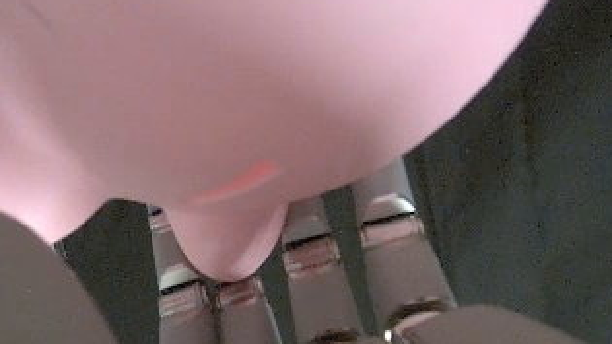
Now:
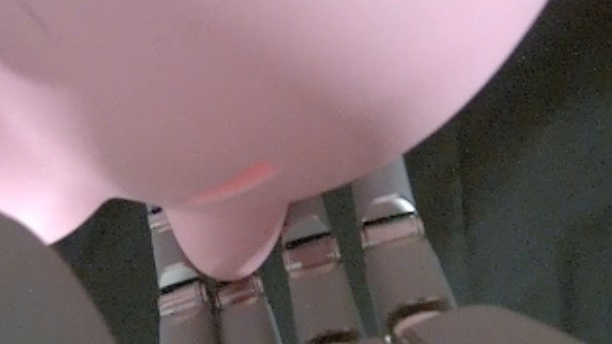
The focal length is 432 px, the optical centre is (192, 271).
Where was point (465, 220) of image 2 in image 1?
[527, 153]
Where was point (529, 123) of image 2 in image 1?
[605, 35]
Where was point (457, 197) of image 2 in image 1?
[518, 127]
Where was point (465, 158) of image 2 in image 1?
[527, 83]
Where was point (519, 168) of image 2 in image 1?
[592, 88]
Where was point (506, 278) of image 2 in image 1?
[574, 214]
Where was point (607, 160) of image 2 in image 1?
out of view
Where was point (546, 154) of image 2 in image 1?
out of view
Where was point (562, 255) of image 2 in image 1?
out of view
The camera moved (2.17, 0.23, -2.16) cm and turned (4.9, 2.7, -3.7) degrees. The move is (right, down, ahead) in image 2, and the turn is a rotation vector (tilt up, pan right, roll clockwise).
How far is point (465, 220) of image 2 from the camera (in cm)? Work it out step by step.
In image 1: (527, 153)
Lens distortion: small, but non-square pixels can throw off triangulation
Estimated depth ≈ 52.9 cm
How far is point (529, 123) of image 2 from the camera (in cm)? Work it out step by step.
In image 1: (605, 35)
Lens distortion: small, but non-square pixels can throw off triangulation
Estimated depth ≈ 48.0 cm
